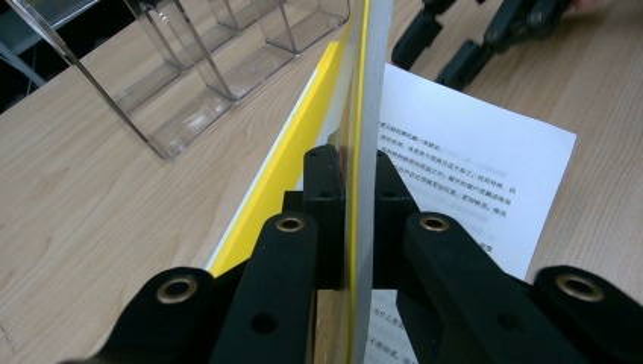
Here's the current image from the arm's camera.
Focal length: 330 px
Query: Which is nearer in depth, the printed page at (463, 160) or the organizer at (205, 75)?
Result: The printed page
Query: What's the camera's distance to the spot at pixel (449, 82)? Measure in inches. Round it. Don't use digits.
Result: Eight inches
Query: the depth at the spot at pixel (150, 52)? Measure in inches. Round it. Don't use digits.
Result: Sixteen inches
Query: Depth estimate for the spot at pixel (70, 81), please. Measure in inches. Round it. Don't use digits.
Result: Sixteen inches
